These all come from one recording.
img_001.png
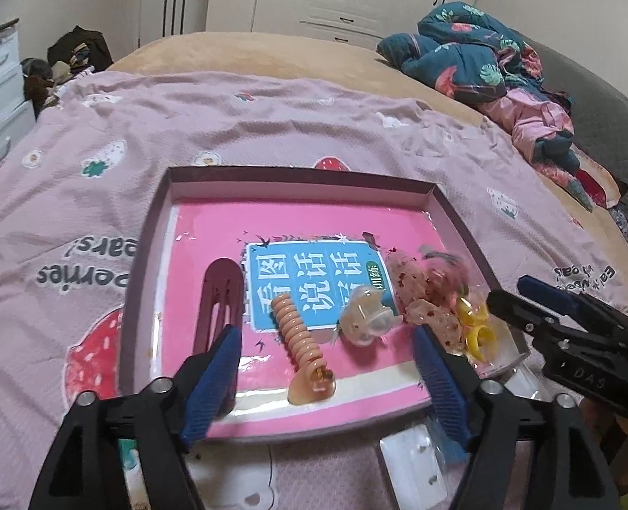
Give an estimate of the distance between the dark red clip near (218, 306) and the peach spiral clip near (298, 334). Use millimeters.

63

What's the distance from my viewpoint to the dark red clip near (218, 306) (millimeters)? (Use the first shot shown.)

197

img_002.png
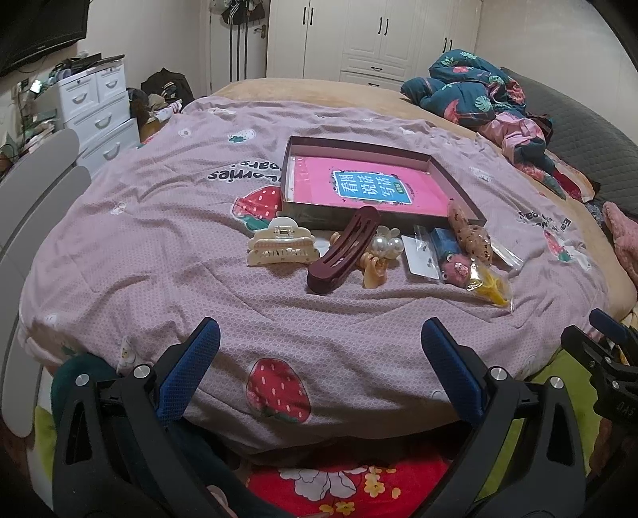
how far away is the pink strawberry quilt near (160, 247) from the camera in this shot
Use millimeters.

249

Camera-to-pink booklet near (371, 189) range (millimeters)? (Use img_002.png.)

383

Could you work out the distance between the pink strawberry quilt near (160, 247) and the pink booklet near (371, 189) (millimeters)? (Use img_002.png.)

321

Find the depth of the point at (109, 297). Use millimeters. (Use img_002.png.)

184

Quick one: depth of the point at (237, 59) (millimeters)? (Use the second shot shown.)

2312

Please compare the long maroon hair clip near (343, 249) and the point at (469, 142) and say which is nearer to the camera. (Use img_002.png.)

long maroon hair clip near (343, 249)

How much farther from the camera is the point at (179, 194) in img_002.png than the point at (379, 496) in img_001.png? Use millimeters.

195

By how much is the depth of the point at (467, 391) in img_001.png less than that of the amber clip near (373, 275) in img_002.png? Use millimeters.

183

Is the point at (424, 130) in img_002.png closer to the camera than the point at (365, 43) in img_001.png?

Yes

